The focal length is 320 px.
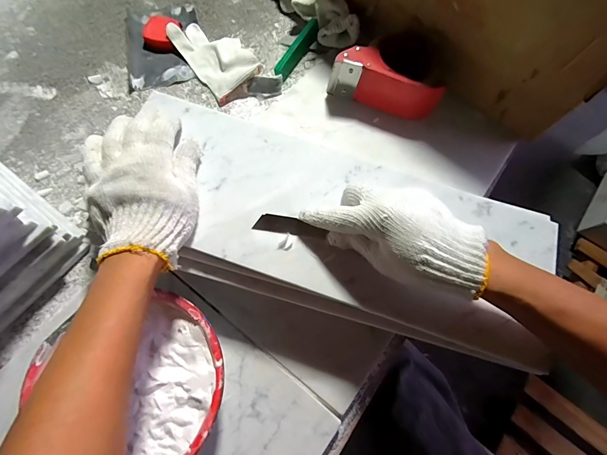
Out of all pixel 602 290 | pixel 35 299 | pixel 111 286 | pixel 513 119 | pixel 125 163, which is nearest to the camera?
pixel 111 286

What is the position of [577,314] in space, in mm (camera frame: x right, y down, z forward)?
(199, 63, 231)

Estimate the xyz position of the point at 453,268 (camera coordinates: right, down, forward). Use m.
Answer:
(0.112, 0.030, 0.239)

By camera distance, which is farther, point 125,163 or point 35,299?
point 35,299

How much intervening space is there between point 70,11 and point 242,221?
1.650ft

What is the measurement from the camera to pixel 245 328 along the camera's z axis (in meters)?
0.348

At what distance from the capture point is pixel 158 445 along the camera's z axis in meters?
0.274

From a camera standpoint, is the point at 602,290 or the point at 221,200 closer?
the point at 221,200

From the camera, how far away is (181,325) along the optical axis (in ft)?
1.021

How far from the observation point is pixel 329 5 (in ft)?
1.613

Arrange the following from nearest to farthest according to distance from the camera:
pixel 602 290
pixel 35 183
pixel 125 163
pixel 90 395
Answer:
1. pixel 90 395
2. pixel 125 163
3. pixel 35 183
4. pixel 602 290

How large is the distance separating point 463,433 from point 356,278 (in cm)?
28.9

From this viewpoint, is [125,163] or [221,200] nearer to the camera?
[125,163]

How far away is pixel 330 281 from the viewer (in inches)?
11.63

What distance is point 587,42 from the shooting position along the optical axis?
13.00 inches

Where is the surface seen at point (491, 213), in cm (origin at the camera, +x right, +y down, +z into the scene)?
(19.6, -1.5, 33.1)

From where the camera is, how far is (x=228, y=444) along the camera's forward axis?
12.26 inches

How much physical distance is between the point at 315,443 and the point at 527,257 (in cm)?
28.1

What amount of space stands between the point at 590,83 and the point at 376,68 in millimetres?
239

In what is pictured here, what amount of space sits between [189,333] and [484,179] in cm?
43.6

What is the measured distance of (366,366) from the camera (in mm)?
354

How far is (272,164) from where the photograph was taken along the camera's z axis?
331 mm

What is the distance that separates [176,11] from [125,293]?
50.5cm
